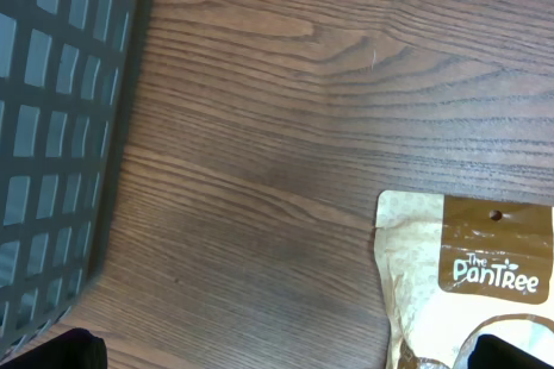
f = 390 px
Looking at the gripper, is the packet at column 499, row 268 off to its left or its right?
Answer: Right.
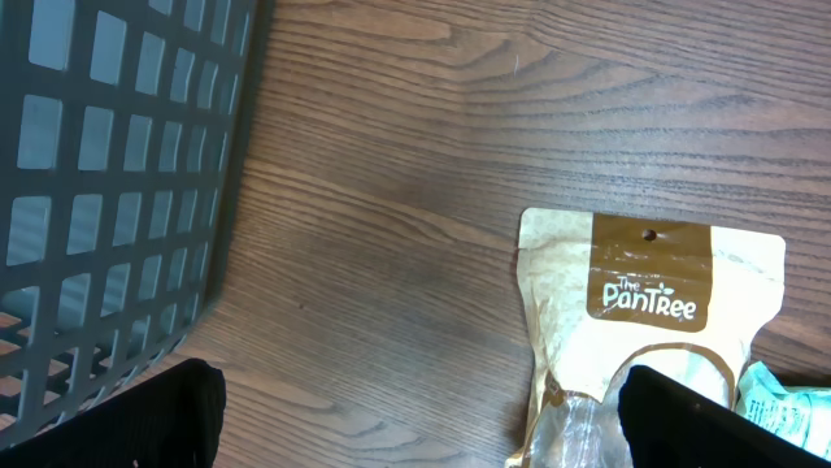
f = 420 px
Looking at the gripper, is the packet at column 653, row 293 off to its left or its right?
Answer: Right.
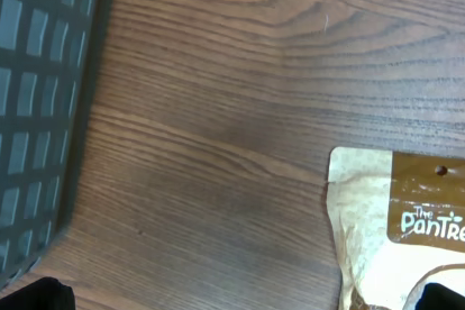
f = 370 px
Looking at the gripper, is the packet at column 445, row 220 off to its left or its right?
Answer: Right.
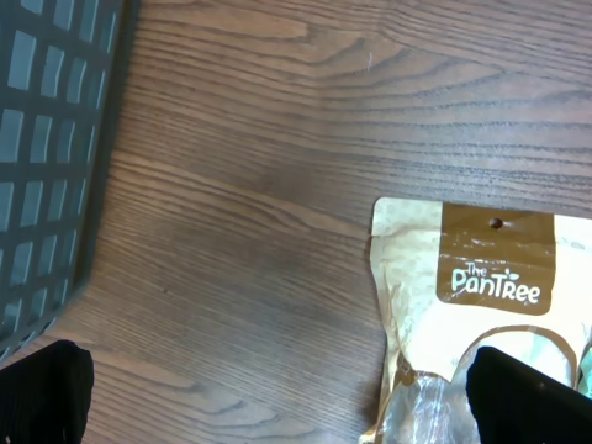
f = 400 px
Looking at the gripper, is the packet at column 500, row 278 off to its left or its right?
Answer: Right.
